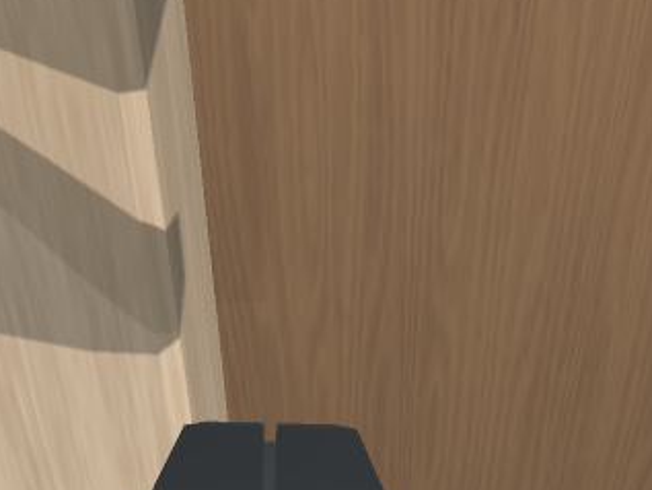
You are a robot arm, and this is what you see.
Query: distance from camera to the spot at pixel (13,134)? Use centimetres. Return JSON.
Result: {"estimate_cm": 9.4}
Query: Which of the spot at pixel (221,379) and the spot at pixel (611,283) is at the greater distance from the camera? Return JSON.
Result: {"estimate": "spot at pixel (611,283)"}
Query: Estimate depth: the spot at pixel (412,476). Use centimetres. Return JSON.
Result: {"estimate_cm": 115.7}
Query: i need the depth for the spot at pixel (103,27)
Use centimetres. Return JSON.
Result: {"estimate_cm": 8.8}
